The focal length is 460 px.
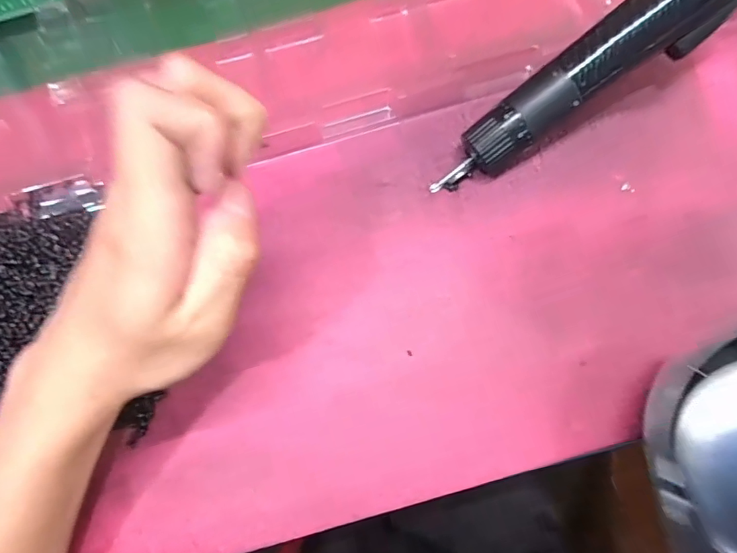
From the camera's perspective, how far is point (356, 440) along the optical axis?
0.253m

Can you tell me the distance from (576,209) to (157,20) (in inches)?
13.36

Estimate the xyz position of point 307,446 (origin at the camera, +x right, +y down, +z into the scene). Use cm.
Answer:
(-3.5, 9.6, 25.0)

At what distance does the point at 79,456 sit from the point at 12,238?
164 mm

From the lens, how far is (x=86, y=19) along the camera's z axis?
33.7cm

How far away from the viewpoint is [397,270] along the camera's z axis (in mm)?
286

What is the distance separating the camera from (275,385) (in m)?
0.257

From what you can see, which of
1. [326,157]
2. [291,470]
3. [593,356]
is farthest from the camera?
[326,157]

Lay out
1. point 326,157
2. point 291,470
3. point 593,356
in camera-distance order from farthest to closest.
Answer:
1. point 326,157
2. point 593,356
3. point 291,470

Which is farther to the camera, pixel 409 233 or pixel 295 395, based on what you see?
pixel 409 233

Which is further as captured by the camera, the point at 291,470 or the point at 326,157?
the point at 326,157

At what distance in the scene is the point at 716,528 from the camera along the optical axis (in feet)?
0.774

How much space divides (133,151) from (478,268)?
8.27 inches

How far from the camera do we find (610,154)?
318 mm

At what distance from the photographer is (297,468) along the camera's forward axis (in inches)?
9.75

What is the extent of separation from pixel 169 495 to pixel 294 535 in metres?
0.073

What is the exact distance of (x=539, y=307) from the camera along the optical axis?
283mm

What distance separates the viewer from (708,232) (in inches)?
11.89

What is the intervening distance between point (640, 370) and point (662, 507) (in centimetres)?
7.1

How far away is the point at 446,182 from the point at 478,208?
26 millimetres

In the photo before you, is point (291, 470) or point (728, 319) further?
point (728, 319)

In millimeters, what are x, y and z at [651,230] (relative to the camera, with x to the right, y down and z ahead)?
(173, -27, 302)

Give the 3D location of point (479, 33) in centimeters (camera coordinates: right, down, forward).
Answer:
(7.6, -16.8, 34.2)
